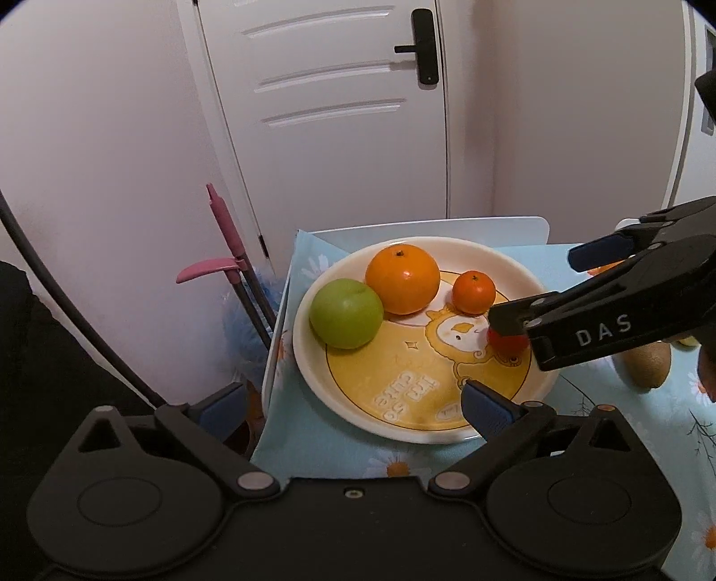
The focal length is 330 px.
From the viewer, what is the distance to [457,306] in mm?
267

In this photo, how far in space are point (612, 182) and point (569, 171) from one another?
6.86 inches

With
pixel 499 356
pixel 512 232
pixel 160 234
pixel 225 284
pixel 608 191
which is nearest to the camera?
pixel 499 356

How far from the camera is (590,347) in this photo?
3.68 inches

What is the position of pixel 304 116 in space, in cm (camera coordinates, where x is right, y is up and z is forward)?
(-16.9, 65.6, 100.1)

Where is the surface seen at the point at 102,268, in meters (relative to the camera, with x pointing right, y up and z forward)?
(-0.522, 0.083, 0.548)

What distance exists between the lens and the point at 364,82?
917 mm

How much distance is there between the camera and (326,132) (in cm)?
104.4

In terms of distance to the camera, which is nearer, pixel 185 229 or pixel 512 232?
pixel 512 232

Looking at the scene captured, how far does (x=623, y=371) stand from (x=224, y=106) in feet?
4.140

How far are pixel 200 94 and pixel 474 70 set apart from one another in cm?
94.1

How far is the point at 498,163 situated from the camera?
108.0 centimetres

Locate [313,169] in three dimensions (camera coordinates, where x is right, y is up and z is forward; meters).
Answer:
(-0.148, 0.508, 1.142)

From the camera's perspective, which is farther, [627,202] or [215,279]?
[215,279]

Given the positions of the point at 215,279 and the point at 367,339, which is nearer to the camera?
the point at 367,339

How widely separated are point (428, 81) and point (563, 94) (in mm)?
488

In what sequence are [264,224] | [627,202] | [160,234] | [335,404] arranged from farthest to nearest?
1. [264,224]
2. [160,234]
3. [627,202]
4. [335,404]

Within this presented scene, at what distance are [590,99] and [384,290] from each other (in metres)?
0.657

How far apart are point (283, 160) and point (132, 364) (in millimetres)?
860

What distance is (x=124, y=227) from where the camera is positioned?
2.026 feet

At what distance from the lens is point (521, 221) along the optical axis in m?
0.316

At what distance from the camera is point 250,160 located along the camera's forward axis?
3.632 feet

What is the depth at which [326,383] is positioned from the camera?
0.226m
